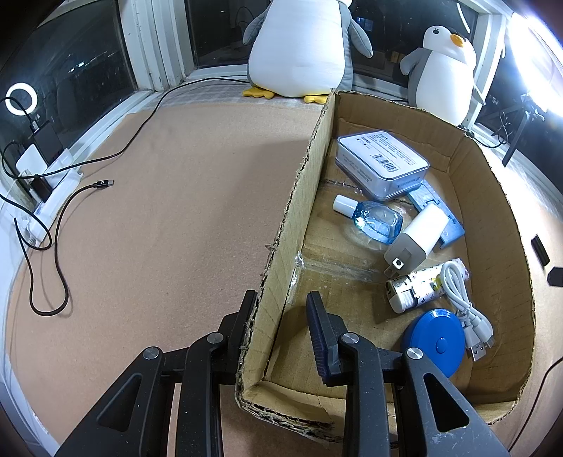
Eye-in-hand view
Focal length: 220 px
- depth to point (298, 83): 0.268 meters
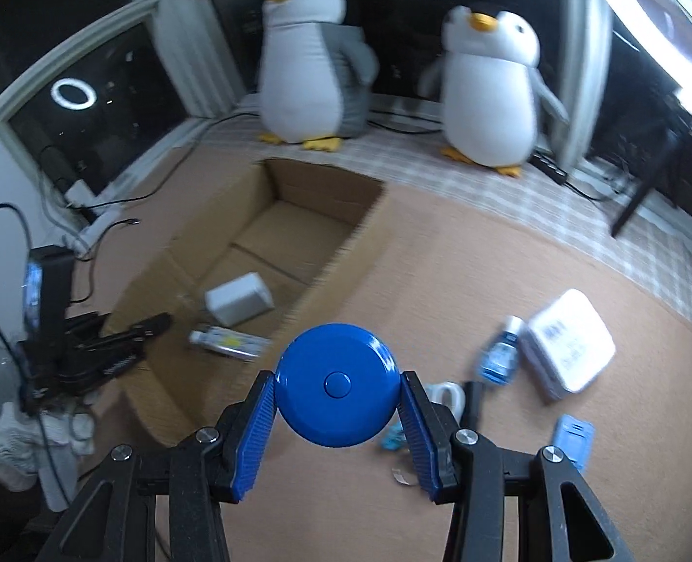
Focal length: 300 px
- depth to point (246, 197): 0.319 meters
